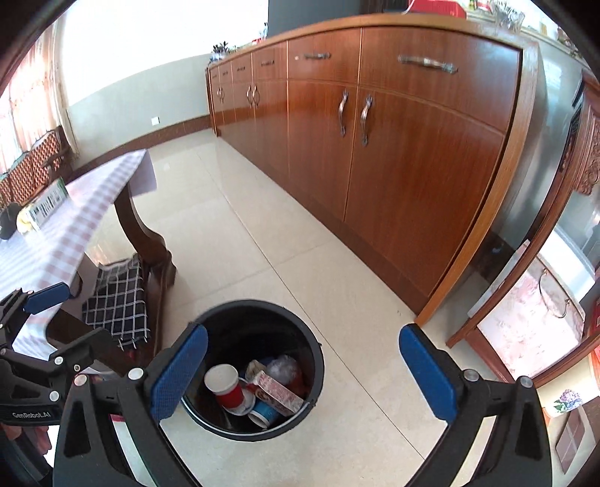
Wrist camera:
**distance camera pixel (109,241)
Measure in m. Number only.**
0.913

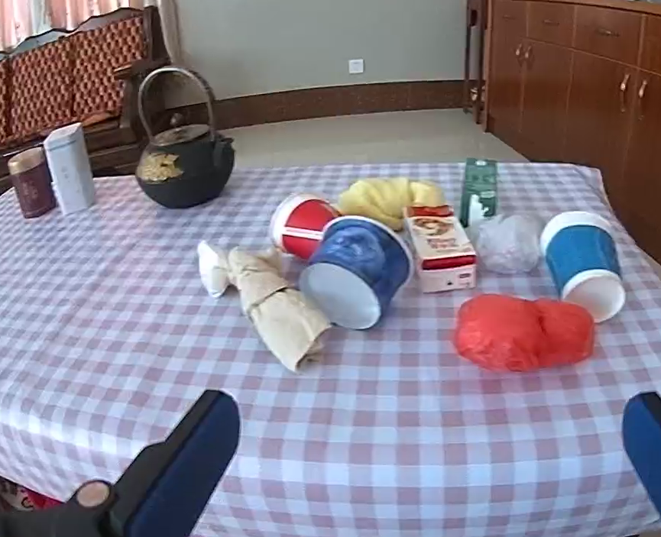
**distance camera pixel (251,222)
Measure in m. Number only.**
0.576

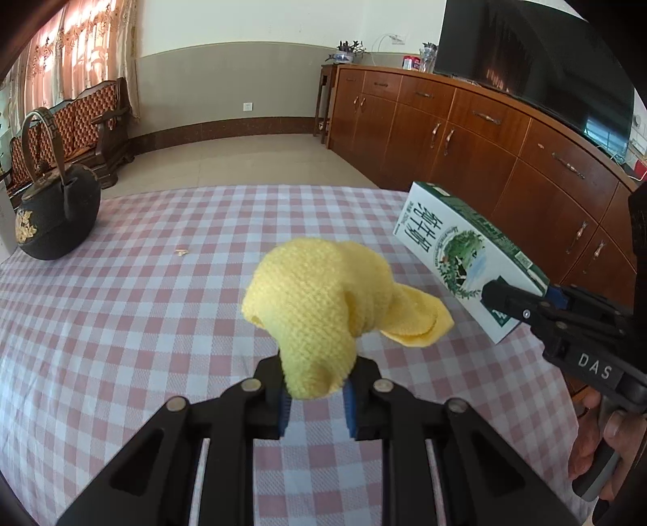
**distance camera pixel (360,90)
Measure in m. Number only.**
1.286

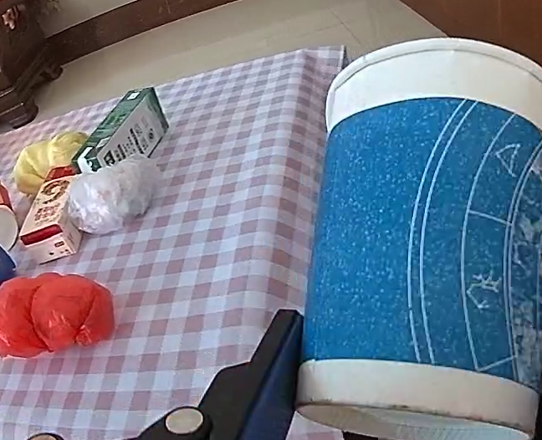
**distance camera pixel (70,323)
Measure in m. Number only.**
0.337

